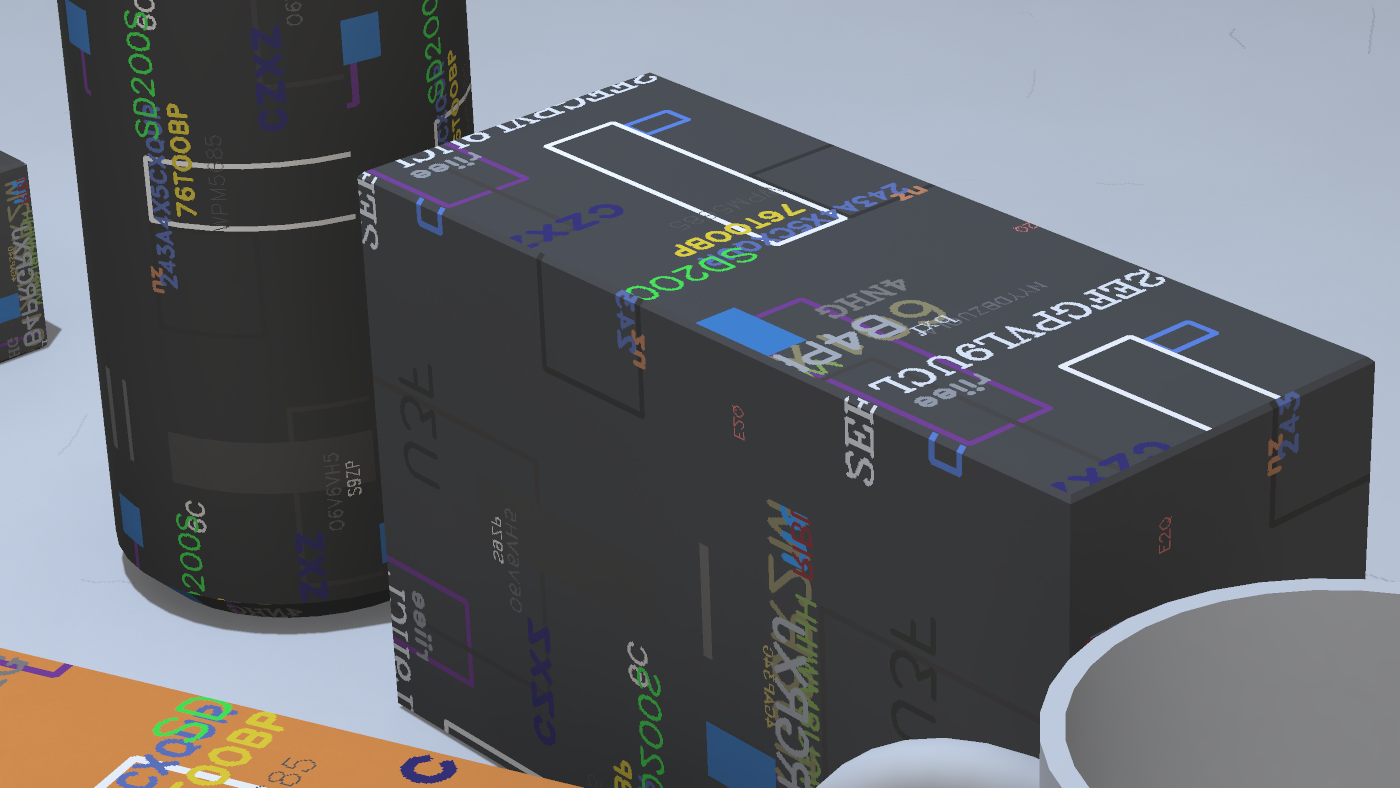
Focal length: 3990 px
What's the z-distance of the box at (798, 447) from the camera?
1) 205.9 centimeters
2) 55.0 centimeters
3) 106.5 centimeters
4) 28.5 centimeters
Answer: 2) 55.0 centimeters
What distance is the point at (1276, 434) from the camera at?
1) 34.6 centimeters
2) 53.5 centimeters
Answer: 2) 53.5 centimeters
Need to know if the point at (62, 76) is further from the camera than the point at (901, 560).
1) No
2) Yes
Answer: 2) Yes
